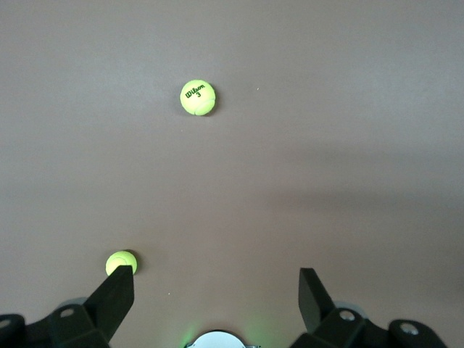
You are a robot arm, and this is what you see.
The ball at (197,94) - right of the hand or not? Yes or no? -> no
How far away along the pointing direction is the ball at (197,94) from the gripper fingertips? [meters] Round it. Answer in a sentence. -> Along the tool axis, the ball at (197,94) sits beyond the tool tip by 0.38 m.
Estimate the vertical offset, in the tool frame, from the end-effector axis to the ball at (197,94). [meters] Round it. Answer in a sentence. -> The up/down offset of the ball at (197,94) from the tool axis, in gripper coordinates, is 0.18 m up.
